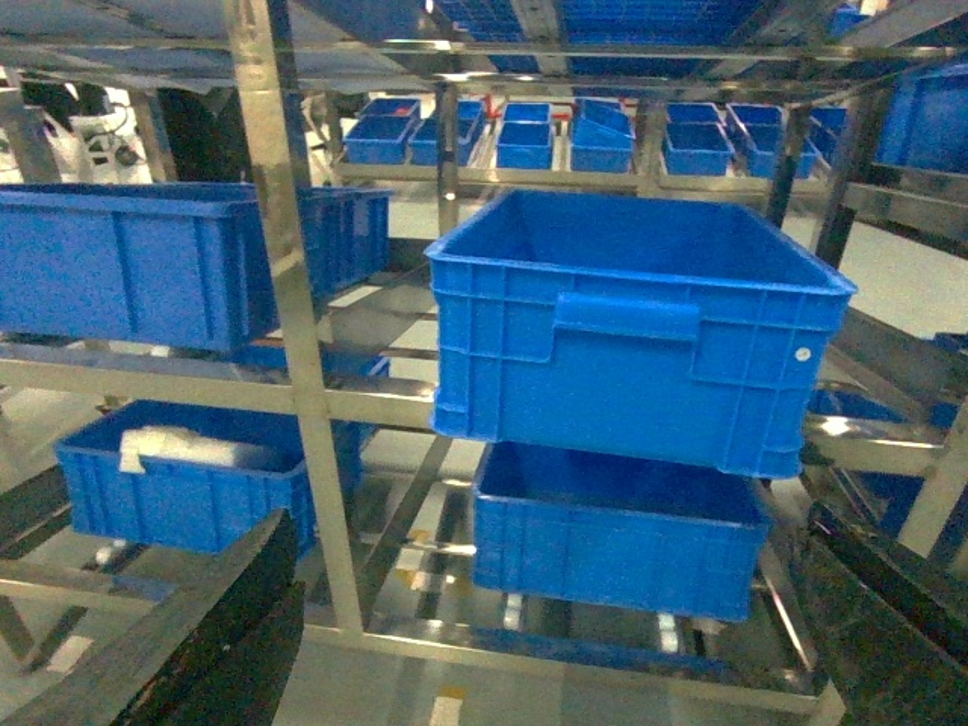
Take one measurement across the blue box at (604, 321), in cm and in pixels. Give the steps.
Actual span ~ 29.6 cm
Opposite edges: (437, 300), (823, 350)
Span in the image = sqrt((823 - 437)**2 + (350 - 300)**2) = 389 px
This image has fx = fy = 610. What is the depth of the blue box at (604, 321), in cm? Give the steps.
Depth = focal length * actual span / span in the image = 610 * 29.6 / 389 = 46.4 cm
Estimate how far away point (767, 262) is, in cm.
64.3
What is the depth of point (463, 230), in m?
0.566
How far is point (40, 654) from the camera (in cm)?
111.1
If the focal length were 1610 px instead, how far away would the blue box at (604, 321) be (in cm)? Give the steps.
Depth = focal length * actual span / span in the image = 1610 * 29.6 / 389 = 122.5 cm
